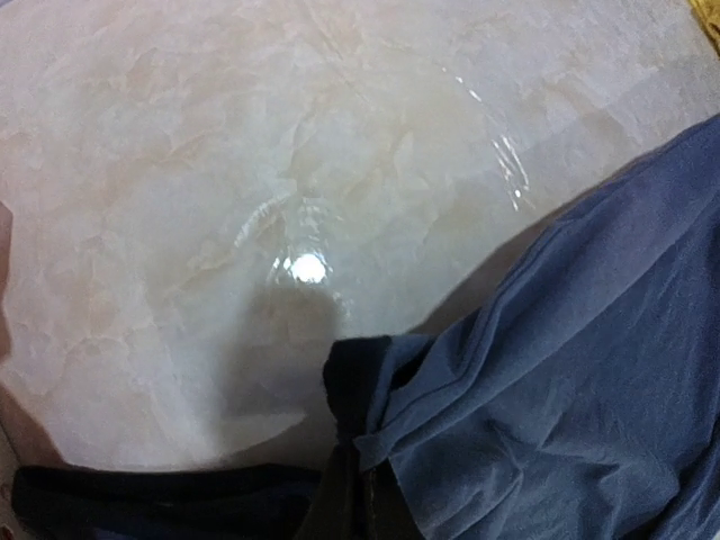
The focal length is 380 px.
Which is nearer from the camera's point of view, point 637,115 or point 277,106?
point 277,106

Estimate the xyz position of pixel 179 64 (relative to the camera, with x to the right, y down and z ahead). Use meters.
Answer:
(-0.084, -0.094, 0.151)

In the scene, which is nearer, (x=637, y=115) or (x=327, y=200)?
(x=327, y=200)

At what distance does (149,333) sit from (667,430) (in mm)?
267

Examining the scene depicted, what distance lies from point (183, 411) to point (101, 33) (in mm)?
194

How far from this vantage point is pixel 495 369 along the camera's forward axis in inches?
5.02

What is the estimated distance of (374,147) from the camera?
0.526ft

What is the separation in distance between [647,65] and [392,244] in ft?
0.811

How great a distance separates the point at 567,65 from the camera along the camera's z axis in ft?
0.605

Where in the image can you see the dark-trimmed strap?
[361, 393]

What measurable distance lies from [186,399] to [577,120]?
24.0cm

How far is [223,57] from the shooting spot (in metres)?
0.154

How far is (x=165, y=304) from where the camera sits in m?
0.141

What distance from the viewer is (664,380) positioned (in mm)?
157

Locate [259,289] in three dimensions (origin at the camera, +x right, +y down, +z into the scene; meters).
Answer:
(-0.039, 0.010, 0.148)

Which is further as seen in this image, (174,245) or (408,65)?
(408,65)

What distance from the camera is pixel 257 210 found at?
5.92 inches

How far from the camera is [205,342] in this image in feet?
0.467
